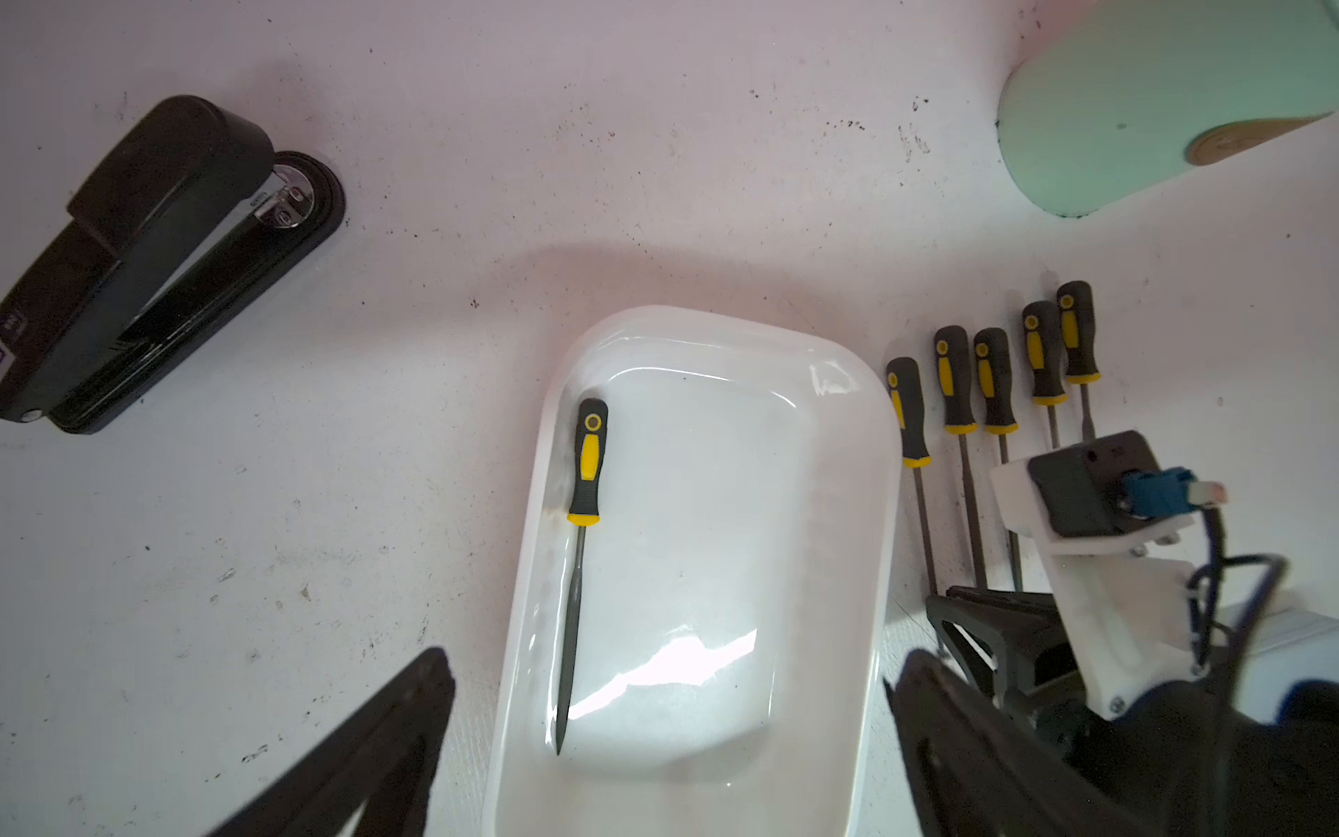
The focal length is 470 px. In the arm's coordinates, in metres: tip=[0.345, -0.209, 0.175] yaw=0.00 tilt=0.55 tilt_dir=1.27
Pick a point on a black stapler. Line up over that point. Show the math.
Black stapler: pixel (159, 261)
Spot straight below the gripper: (617, 527)
Offset right in the picture ≈ -0.187 m
Offset up in the picture ≈ 0.113 m
Picture right, in the arm's axes = (cos(yaw), sin(yaw)) = (cos(0.00), sin(0.00)) = (1.000, 0.000)
Picture up, in the arm's axes = (-sin(yaw), cos(yaw)) = (0.000, 1.000)
Move = offset right * picture right + offset up * picture up = -0.187 * (1.000, 0.000) + 0.113 * (0.000, 1.000) = (-0.187, 0.113) m
Goal = tip + move = (0.345, -0.209) + (-0.187, 0.113) = (0.158, -0.096) m
Length of the move = sqrt((-0.187)^2 + 0.113^2) = 0.218 m
Lined up to begin with (within 0.02 m)? 0.218 >= 0.02, so no
